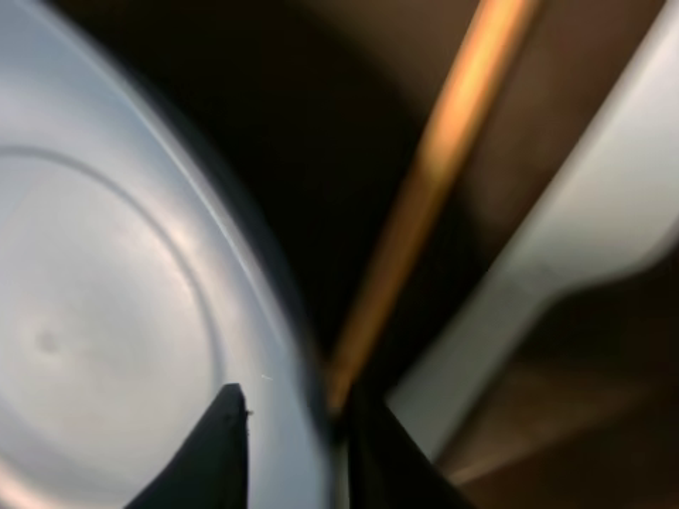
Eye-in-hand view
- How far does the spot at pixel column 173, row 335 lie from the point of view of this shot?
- Roughly 12.7 cm
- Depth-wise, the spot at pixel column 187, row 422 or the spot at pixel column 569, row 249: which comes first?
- The spot at pixel column 569, row 249
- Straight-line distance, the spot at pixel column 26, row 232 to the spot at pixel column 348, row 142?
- Roughly 10.0 cm
